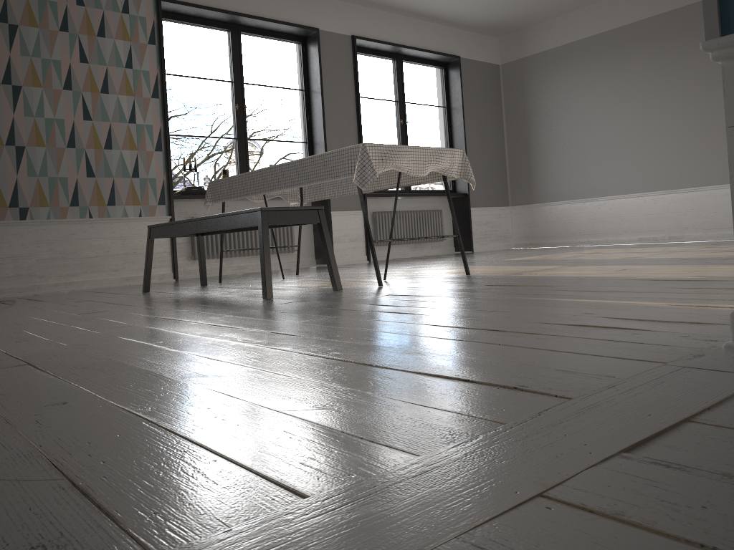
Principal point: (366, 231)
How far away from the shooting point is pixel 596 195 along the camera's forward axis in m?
7.98

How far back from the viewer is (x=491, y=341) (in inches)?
59.0

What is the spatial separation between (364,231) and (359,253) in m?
0.26

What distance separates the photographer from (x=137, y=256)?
5.61 m

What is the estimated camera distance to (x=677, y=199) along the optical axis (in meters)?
7.20

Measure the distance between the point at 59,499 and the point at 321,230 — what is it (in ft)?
8.89

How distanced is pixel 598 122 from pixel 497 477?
792 cm

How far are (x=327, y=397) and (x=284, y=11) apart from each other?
6312 millimetres

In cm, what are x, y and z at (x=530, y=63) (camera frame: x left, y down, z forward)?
(-222, -230, 865)

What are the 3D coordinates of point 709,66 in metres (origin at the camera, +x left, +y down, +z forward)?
(-3.72, -1.79, 6.87)

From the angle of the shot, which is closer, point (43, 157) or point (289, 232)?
point (43, 157)

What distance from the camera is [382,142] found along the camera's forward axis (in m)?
48.9

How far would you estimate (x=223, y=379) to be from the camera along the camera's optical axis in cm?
127

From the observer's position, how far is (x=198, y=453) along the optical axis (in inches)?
31.8

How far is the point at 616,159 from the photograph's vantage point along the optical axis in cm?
775

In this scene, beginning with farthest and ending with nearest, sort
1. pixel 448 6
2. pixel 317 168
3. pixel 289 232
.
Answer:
pixel 448 6
pixel 289 232
pixel 317 168

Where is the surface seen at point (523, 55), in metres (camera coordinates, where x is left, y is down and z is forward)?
(-2.15, -2.43, 8.72)

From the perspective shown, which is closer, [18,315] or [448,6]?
[18,315]

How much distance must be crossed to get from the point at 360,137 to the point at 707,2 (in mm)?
6132

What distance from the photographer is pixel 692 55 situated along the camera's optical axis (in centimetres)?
701

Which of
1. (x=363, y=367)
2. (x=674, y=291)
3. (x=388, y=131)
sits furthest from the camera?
(x=388, y=131)

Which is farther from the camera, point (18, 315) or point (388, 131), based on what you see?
point (388, 131)

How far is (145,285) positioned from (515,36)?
651 cm
